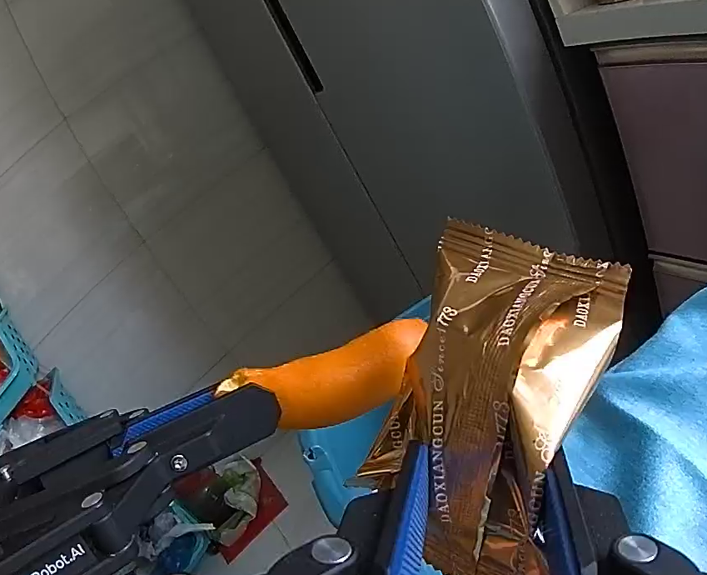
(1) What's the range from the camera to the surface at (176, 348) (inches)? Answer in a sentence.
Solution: Relative to the camera, the surface at (176, 348) sits at a depth of 54.3 inches.
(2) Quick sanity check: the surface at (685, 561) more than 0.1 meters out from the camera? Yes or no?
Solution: No
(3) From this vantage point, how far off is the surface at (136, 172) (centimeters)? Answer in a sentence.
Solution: Looking through the camera, the surface at (136, 172) is about 124.2 centimeters away.
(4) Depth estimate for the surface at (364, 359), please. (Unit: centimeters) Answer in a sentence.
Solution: The surface at (364, 359) sits 17.8 centimeters from the camera.
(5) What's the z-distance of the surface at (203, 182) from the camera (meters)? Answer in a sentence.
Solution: The range from the camera to the surface at (203, 182) is 1.331 meters.
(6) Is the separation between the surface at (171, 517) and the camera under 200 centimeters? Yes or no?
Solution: Yes
